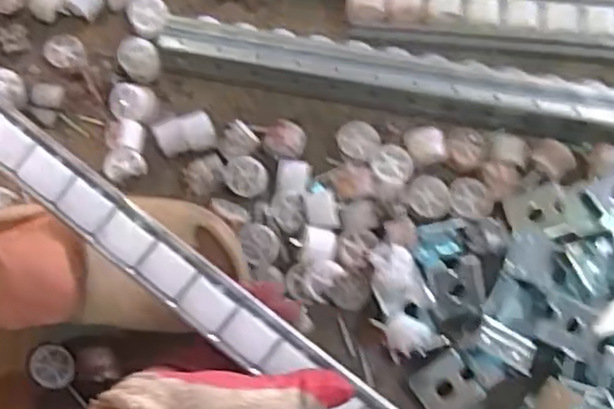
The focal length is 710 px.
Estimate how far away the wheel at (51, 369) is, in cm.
60.6
